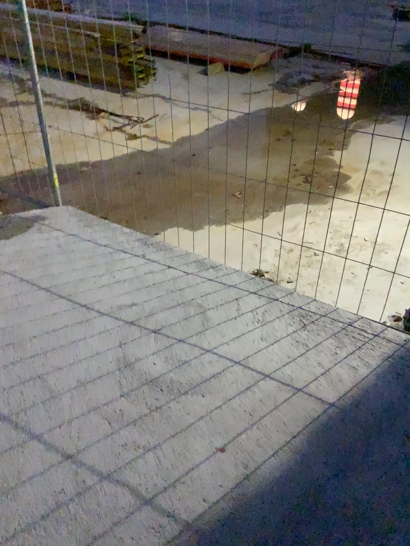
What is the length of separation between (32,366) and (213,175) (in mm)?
2586

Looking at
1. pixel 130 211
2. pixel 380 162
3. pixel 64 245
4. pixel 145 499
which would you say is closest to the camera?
pixel 145 499

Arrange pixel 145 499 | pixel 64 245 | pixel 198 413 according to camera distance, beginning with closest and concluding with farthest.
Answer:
pixel 145 499 → pixel 198 413 → pixel 64 245

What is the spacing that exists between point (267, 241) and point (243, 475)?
183 cm

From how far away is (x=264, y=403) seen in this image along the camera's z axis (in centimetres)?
167

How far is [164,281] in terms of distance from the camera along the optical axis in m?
2.33

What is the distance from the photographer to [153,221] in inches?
132

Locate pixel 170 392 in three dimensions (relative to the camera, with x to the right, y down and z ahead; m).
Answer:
(-0.13, 0.48, 1.74)

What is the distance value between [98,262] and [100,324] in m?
0.53

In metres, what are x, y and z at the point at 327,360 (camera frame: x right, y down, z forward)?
(0.50, 0.38, 1.83)

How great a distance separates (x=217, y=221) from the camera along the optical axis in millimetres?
3314

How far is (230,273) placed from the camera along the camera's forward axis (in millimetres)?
2346

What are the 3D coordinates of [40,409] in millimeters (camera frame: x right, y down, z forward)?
(-611, 533, 1694)

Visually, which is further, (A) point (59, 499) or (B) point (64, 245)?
(B) point (64, 245)

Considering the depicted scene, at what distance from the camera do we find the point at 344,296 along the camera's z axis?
102 inches

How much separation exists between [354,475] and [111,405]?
2.87 feet

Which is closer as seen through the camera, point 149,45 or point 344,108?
point 344,108

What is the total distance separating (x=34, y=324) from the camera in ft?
6.88

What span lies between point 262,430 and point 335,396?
0.31 meters

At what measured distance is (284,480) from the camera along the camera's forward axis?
1.42 metres

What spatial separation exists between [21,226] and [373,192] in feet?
8.69

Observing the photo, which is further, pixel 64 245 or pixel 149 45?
pixel 64 245

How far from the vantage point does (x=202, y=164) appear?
4195 millimetres
